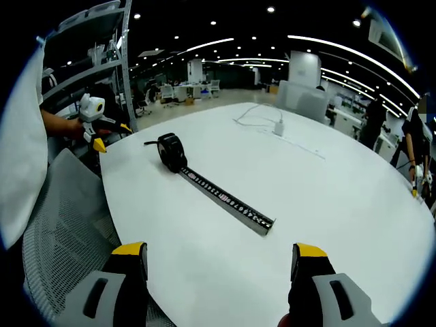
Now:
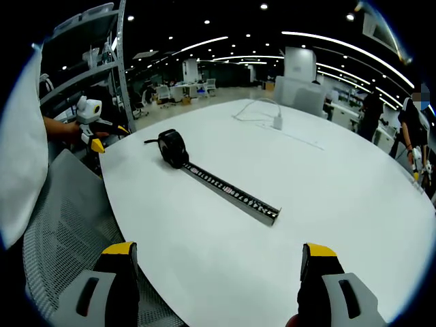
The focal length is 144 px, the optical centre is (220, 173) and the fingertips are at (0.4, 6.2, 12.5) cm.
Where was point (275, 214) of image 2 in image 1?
[269, 225]
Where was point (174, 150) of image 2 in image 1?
[172, 154]
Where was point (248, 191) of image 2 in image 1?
[244, 200]
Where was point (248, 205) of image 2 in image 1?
[243, 214]
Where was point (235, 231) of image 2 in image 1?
[228, 239]
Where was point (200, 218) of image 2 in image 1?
[195, 224]
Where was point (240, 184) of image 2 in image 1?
[237, 192]
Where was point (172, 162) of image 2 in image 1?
[170, 166]
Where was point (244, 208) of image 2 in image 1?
[239, 217]
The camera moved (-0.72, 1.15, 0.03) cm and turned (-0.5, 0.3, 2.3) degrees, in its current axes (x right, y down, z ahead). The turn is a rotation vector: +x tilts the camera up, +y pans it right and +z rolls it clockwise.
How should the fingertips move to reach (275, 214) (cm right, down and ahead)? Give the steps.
Match in image 1: (269, 225)
Lens distortion: small
Corrected for the turn = (269, 225) rotated by (0.5, -0.3, -2.3) degrees = (270, 222)
Shift in y = 222 − 214 = 8 px, too small to triangulate
Depth by eye ≈ 21.1 cm
Right of the camera ≈ 8.8 cm
Down from the camera ≈ 6.6 cm
From the fingertips = (right, down, depth) − fingertips = (8.8, 6.6, 21.1) − (0.4, 6.2, 12.5) = (8.4, 0.4, 8.6) cm
Is that point where the fingertips would close? no
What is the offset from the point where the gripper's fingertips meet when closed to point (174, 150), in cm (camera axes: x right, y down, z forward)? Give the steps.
Match in image 1: (172, 154)
Lens distortion: small
Corrected for the turn = (172, 154) rotated by (0.5, -0.3, -2.3) degrees = (170, 155)
Shift in y = 155 − 150 = 5 px, too small to triangulate
Depth by eye ≈ 31.6 cm
Right of the camera ≈ -10.6 cm
Down from the camera ≈ -5.3 cm
From the fingertips = (right, down, depth) − fingertips = (-10.6, -5.3, 31.6) − (0.4, 6.2, 12.5) = (-11.0, -11.5, 19.1) cm
Is that point where the fingertips would close? no
